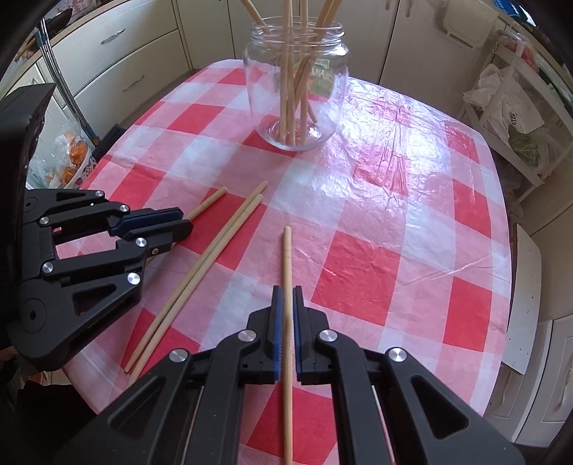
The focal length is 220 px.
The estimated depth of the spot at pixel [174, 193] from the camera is 17.5 centimetres.
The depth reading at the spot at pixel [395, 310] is 13.6 centimetres.
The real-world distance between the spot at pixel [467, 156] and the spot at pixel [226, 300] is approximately 31.6 centimetres.
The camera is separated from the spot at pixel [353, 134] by 20.5 centimetres.
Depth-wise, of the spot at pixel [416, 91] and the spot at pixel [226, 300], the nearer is the spot at pixel [226, 300].
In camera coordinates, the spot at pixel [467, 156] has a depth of 19.9 centimetres.
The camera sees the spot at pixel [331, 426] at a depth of 10.4 centimetres.
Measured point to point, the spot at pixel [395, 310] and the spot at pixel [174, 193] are 20.3 centimetres apart.
